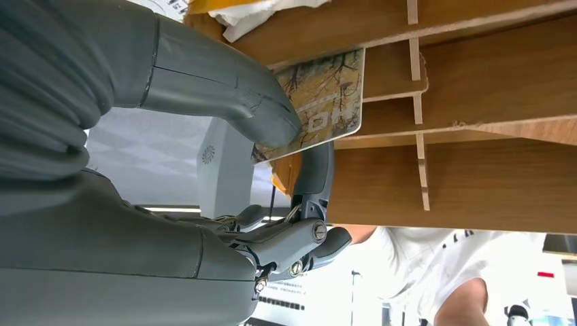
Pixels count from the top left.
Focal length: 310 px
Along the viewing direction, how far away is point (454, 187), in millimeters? approx. 195 mm
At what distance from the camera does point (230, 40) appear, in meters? approx. 0.165 m
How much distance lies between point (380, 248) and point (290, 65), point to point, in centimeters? approx. 56.9 cm
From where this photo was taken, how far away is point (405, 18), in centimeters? approx. 11.9 cm
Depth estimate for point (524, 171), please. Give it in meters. approx. 0.179 m
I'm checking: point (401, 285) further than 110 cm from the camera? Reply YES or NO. NO
